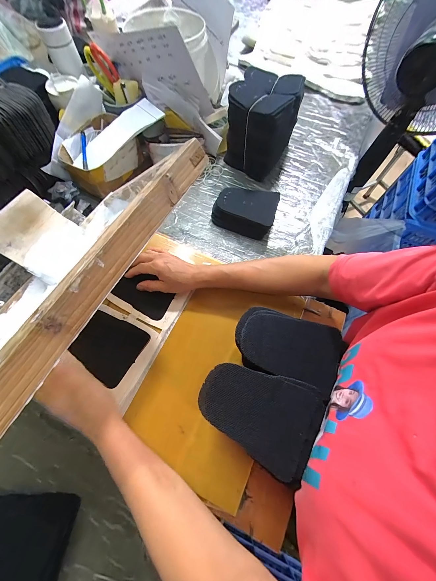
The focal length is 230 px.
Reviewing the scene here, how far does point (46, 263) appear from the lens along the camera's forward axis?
34.7 centimetres

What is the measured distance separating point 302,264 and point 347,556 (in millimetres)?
310

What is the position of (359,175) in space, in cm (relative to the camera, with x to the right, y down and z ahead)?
(46.1, -37.3, 73.5)

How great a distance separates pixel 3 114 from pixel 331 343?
2.384ft

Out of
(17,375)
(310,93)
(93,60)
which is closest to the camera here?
(17,375)

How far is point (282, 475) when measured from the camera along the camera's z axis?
26.1cm

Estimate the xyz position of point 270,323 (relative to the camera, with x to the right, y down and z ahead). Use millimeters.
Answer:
(81, 51, 345)

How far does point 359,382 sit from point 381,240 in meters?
0.743

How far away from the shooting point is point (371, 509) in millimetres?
154

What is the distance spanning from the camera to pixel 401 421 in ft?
0.601

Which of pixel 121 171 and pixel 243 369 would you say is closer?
pixel 243 369

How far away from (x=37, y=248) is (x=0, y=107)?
34.1 centimetres

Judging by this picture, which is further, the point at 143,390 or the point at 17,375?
the point at 143,390

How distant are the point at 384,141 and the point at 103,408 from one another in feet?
2.991

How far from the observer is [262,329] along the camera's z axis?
1.122ft

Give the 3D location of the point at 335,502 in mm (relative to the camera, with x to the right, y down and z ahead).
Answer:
(90, 163, 174)

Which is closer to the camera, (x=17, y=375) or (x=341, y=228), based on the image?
(x=17, y=375)

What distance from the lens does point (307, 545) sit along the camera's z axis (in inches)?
7.56

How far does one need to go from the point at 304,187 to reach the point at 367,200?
125.7cm

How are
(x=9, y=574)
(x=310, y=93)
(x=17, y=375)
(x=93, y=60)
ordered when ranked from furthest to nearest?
(x=310, y=93) > (x=93, y=60) > (x=9, y=574) > (x=17, y=375)

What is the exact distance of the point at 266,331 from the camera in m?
0.341

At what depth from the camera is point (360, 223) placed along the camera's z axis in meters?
0.802

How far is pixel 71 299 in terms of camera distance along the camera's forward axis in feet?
0.606
